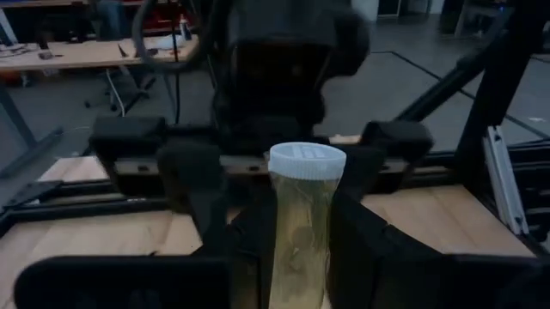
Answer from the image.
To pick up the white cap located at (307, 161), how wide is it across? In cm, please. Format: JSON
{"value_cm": 2.7}

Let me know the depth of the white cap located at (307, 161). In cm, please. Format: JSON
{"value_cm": 9.6}

